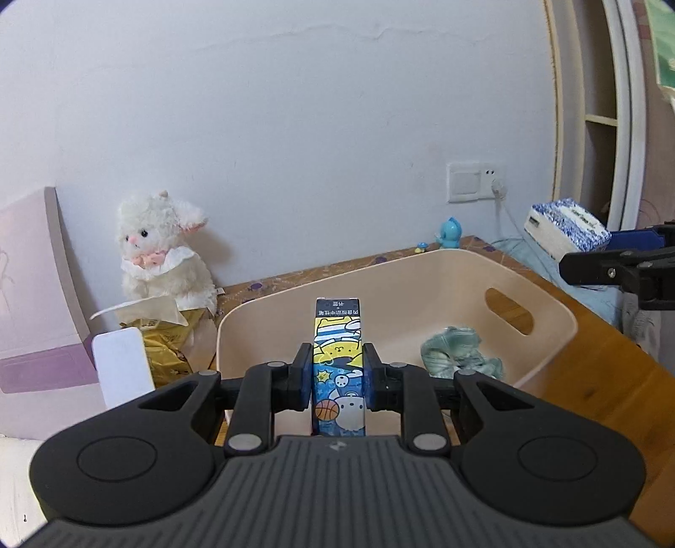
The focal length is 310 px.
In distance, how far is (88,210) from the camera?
433mm

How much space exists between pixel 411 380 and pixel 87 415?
72.6 centimetres

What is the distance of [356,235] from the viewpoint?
0.616m

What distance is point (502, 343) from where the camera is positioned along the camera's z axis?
1.065ft

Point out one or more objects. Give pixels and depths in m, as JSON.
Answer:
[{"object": "green scrunchie", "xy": [460, 352], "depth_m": 0.267}, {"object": "cartoon box", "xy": [338, 363], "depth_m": 0.130}, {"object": "bin", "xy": [549, 312], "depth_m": 0.255}]

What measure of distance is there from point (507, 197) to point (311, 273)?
51.3 cm

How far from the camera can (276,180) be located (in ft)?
1.729

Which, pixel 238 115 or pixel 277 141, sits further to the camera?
pixel 277 141

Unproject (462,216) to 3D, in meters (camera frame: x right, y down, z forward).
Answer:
(0.280, -0.134, 0.668)

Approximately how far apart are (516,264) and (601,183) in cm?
61.0

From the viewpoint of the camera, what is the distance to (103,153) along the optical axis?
404mm

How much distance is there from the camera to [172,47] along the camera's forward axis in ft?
1.201

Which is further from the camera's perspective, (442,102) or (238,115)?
(442,102)

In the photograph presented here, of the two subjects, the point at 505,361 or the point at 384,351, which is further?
the point at 384,351

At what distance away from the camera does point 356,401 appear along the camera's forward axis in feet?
0.380

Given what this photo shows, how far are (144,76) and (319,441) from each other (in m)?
0.579

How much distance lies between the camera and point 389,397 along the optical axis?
0.314 ft

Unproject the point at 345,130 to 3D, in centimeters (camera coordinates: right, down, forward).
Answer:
(1.1, -25.7, 52.0)
